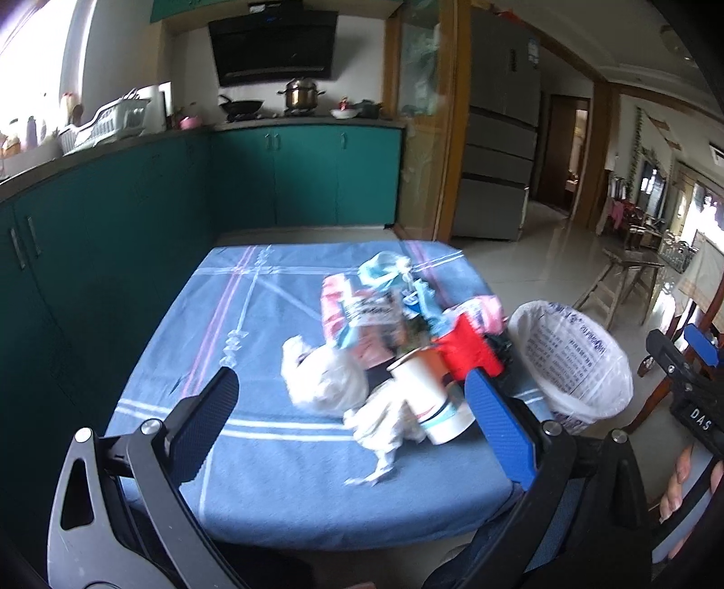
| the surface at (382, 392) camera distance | 0.2 m |
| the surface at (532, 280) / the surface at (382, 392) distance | 1.7 m |
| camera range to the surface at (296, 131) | 1.5 m |
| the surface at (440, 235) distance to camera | 1.6 m |
